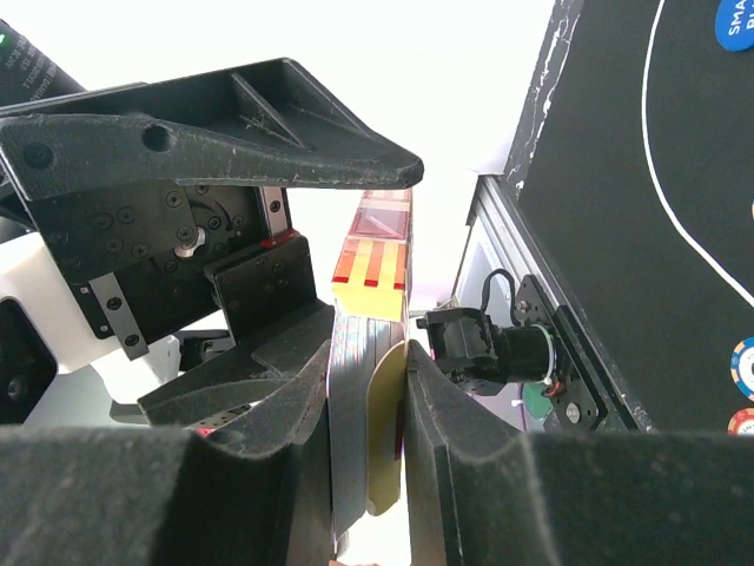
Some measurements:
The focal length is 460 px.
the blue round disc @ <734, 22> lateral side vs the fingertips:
Right.
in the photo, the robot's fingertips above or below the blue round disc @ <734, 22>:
Below.
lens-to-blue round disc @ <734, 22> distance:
28 cm.
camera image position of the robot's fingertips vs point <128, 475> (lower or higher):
Higher.
